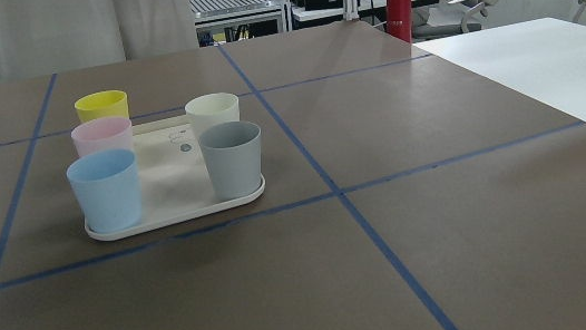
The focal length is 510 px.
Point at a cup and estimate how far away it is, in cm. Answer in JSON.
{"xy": [97, 174], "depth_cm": 61.6}
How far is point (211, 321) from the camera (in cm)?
46.7
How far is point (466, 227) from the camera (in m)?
0.558
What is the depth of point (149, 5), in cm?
182.8
